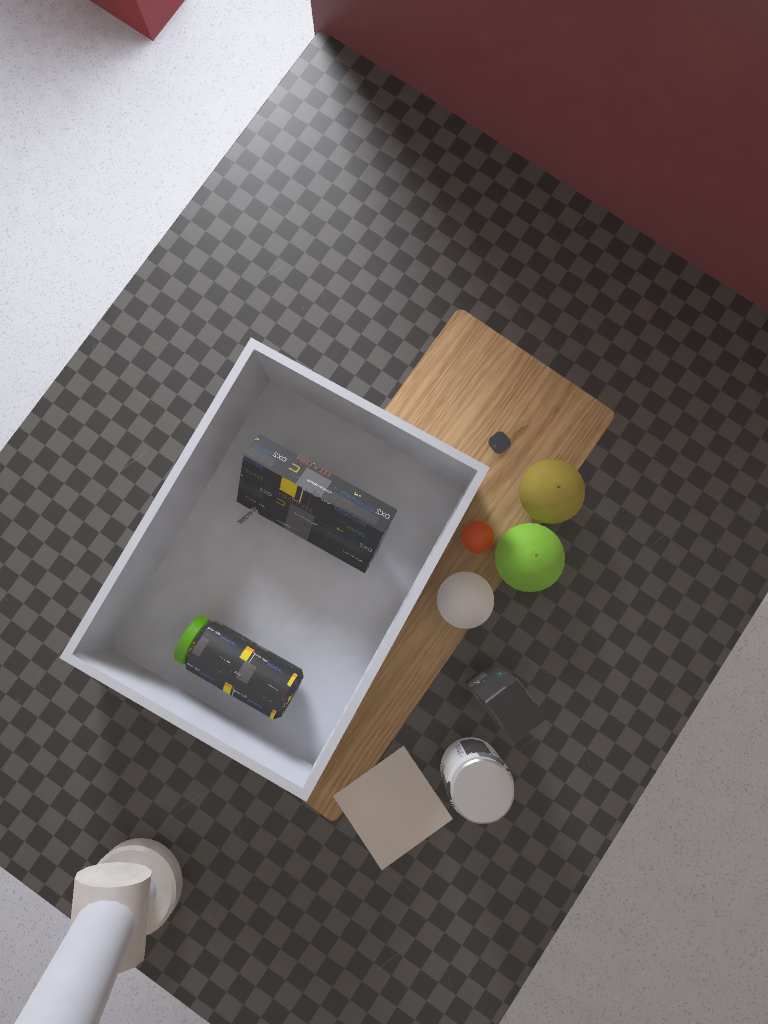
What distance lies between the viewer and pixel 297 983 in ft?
2.922

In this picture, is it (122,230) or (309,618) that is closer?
(309,618)

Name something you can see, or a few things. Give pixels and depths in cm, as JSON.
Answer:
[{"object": "ball", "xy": [465, 600], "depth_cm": 87.5}]

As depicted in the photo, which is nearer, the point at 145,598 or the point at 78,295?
the point at 145,598

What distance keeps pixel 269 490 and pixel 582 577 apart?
15.45 inches

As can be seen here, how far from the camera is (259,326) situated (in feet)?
3.231

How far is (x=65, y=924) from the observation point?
1668 mm

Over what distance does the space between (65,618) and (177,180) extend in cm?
132.2

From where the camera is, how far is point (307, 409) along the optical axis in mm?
967

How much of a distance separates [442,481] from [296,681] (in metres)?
0.297

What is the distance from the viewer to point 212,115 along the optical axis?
1.892 metres

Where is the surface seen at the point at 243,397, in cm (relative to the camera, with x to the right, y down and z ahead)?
(-16.5, -13.5, 91.0)

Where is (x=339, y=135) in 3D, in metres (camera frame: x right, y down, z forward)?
(-0.058, -0.494, 1.016)

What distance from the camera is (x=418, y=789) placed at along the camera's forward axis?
91.3cm

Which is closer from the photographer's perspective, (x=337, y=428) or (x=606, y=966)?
(x=337, y=428)

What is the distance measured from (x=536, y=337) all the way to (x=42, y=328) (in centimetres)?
132.7

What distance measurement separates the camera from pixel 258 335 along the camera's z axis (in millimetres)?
983

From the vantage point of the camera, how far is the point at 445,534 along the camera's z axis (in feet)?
2.725
